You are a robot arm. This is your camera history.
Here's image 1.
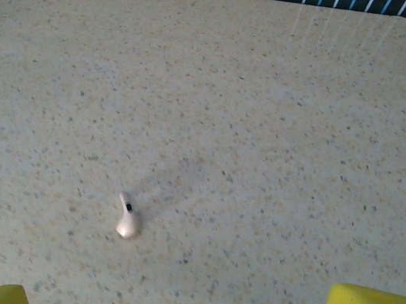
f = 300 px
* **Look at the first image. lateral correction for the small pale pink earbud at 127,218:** left 29 millimetres
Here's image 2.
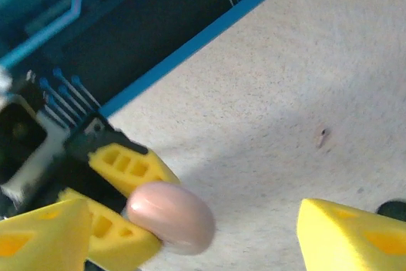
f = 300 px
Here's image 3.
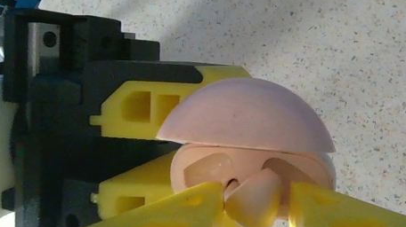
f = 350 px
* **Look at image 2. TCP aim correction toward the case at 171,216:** left 10 millimetres, then down 42 millimetres
